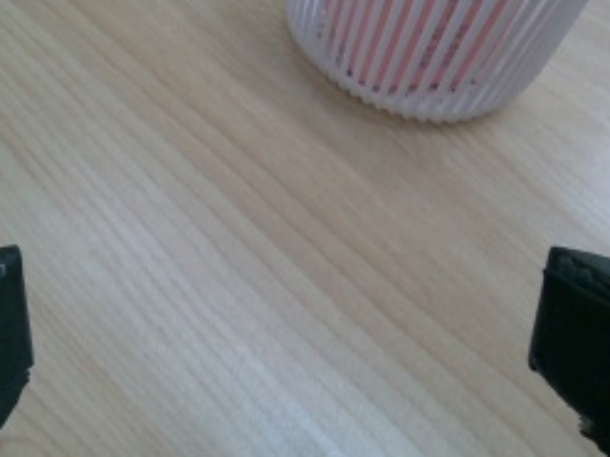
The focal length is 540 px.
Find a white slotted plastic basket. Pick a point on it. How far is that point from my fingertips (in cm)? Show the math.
Where the fingertips would meet: at (273, 275), depth ≈ 11.2 cm
White slotted plastic basket: at (430, 20), depth ≈ 19.2 cm
Ahead = object depth - fingertip depth = 19.2 - 11.2 = 8.0 cm
Right of the fingertips ≈ 6.3 cm
Down from the fingertips ≈ -8.6 cm
Straight-line distance = √(ahead² + right² + down²) = √(8.0² + 6.3² + (-8.6)²) = 13.3 cm
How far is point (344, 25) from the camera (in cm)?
22.0
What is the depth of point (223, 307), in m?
0.185
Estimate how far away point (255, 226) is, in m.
0.205
